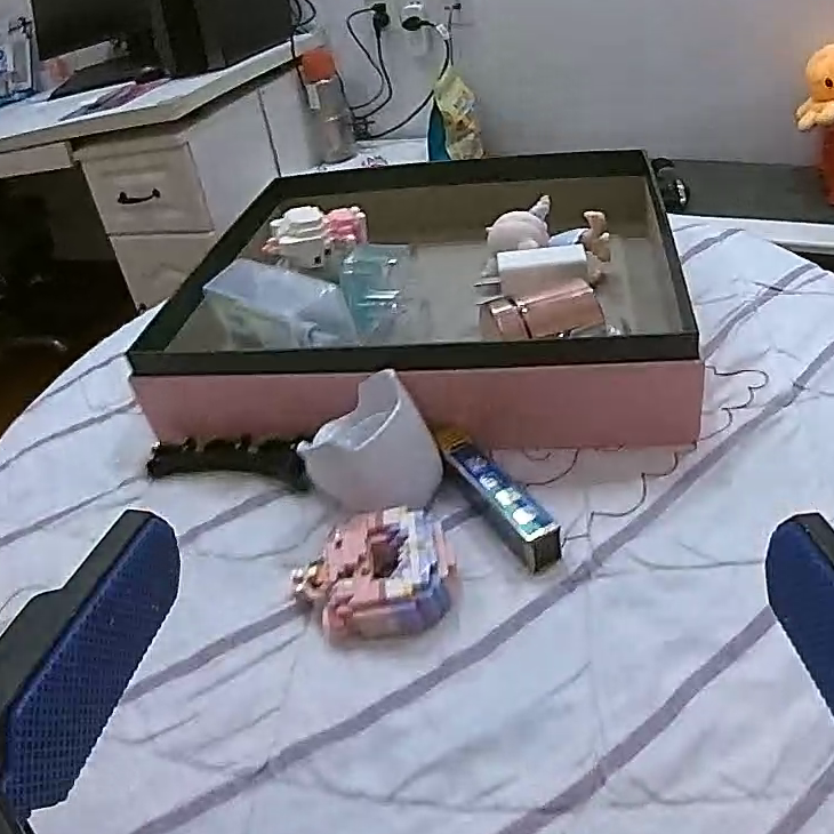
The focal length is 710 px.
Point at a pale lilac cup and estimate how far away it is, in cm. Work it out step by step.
Position in the image: (374, 447)
Endpoints: (335, 504), (421, 414)
Apparent span = sqrt((421 - 335)^2 + (504 - 414)^2) = 124 px
Physical span: about 5.3 cm
Depth = focal length * physical span / apparent span = 710 * 5.3 / 124 = 30.3 cm
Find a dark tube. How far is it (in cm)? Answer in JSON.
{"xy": [505, 498], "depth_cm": 28.0}
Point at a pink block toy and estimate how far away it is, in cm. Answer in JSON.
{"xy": [379, 572], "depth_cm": 26.0}
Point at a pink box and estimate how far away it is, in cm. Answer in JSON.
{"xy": [428, 395], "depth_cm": 31.6}
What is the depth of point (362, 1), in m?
1.468
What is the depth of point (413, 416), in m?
0.298
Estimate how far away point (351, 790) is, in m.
0.191
